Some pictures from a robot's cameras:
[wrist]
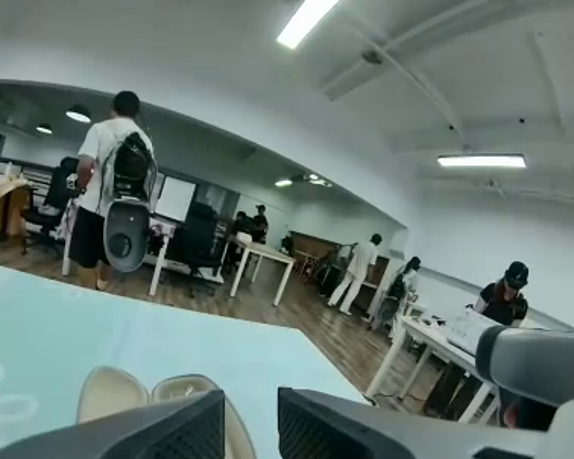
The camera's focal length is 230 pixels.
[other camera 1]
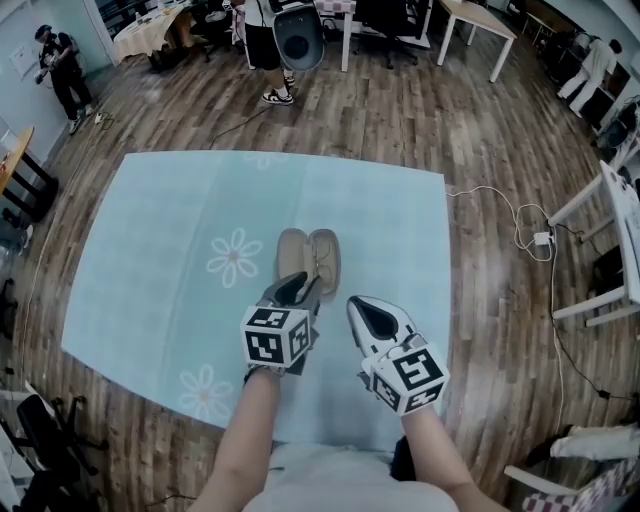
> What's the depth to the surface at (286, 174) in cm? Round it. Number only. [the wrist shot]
549
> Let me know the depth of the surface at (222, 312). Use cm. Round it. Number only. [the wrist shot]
226
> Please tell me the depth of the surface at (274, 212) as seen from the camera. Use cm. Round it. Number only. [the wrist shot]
566
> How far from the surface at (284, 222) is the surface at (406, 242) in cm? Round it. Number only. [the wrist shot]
279
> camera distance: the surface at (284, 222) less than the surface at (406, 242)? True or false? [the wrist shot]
false
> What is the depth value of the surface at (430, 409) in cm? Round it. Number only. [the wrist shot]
164
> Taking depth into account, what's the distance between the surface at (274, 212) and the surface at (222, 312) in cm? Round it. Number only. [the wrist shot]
367
